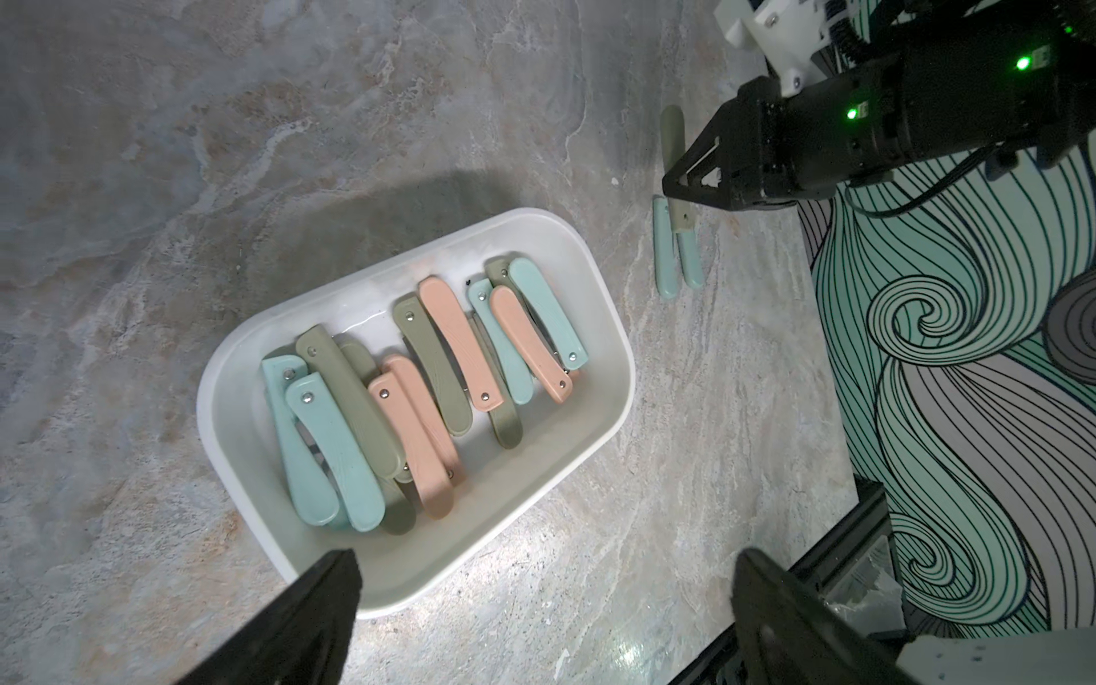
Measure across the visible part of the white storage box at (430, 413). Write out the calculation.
Physical size ≈ 24.7 cm
Opposite edges: (235, 504), (621, 325)
Size in pixels = √((621 - 235)² + (504 - 325)²) = 425 px
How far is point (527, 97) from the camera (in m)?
0.341
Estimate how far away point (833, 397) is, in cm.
54.2
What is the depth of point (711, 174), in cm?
32.1
